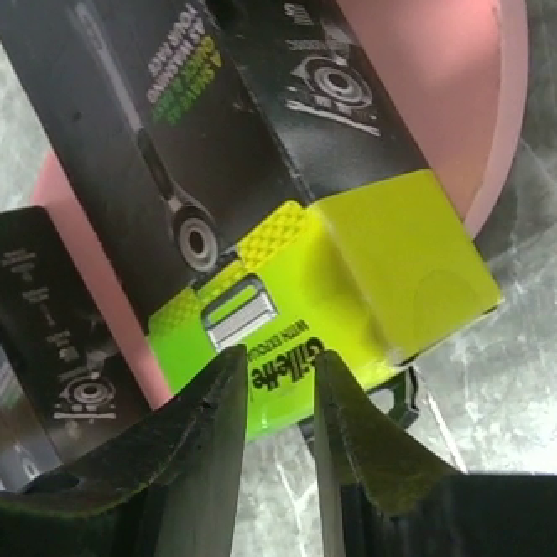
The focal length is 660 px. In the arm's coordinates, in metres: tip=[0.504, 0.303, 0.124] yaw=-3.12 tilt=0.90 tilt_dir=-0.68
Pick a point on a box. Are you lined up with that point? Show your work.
Box: pixel (37, 368)
Where the gripper would land if lowered straight down: (341, 338)
Gap right in the image ≈ -0.199 m
Gap up in the image ≈ -0.078 m
Image right, in the arm's axes = (cos(yaw), sin(yaw)) = (cos(-3.12), sin(-3.12)) = (-1.000, -0.022)
Image up, in the arm's axes = (-sin(yaw), cos(yaw)) = (0.022, -1.000)
Move = gap right × image right + gap up × image up = -0.199 × (-1.000, -0.022) + (-0.078) × (0.022, -1.000) = (0.197, 0.082) m
Goal = tip + move = (0.504, 0.303) + (0.197, 0.082) = (0.701, 0.385) m
Length of the move = √(0.197² + 0.082²) = 0.213 m
Lined up (within 0.02 m)? 0.213 ≥ 0.02, so no
